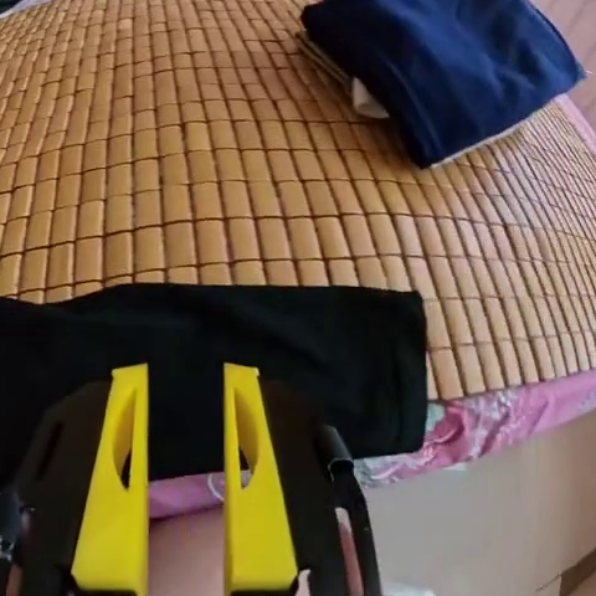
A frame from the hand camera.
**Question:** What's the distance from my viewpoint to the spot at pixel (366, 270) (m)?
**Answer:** 0.277 meters

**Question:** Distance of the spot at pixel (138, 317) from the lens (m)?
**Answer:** 0.216 meters

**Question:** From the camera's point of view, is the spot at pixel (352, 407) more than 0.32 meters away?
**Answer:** nope

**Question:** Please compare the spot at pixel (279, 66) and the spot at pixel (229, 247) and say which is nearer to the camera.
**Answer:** the spot at pixel (229, 247)

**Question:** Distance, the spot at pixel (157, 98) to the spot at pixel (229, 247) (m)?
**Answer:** 0.206 meters

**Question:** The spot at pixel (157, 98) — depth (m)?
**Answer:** 0.322 meters

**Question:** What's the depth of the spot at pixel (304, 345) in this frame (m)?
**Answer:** 0.234 meters

